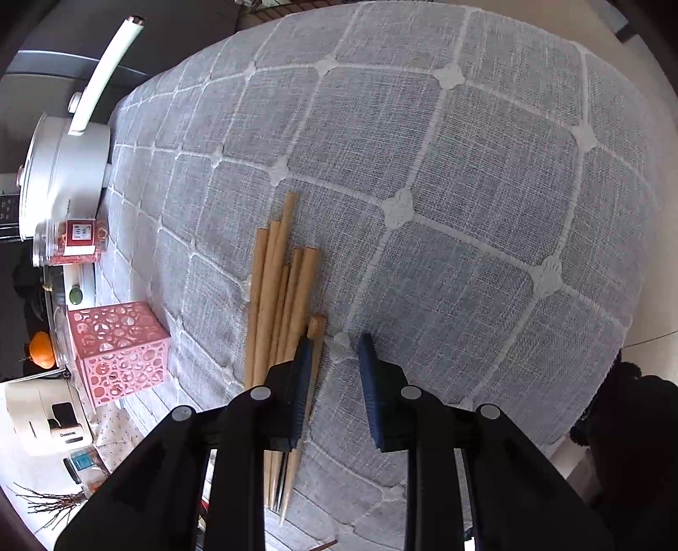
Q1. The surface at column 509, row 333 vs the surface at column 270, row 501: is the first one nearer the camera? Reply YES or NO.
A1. YES

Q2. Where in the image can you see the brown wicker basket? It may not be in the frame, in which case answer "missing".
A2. missing

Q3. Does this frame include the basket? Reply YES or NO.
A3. YES

